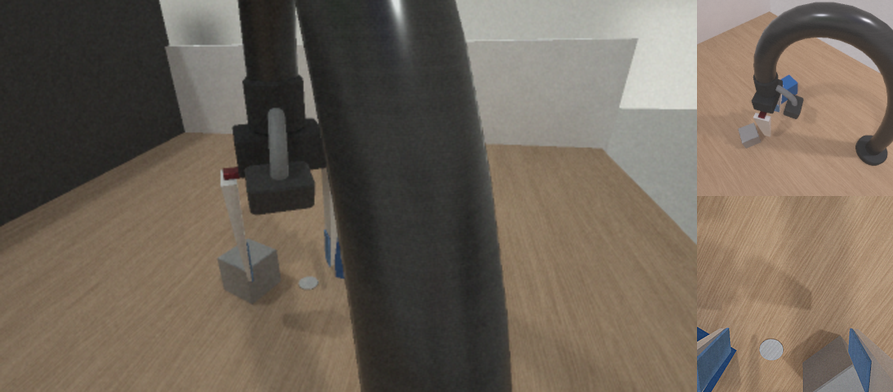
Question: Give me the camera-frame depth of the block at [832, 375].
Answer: The camera is 0.151 metres from the block at [832, 375].

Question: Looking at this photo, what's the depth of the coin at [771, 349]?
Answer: It's about 0.196 metres away.

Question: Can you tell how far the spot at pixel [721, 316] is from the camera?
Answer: Estimated at 0.190 metres.

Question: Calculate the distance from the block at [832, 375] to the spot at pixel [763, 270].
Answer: I'd say 0.110 metres.

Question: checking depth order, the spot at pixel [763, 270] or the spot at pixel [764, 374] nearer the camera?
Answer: Pretty sure it's the spot at pixel [763, 270].

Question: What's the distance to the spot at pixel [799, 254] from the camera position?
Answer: Around 0.172 metres.

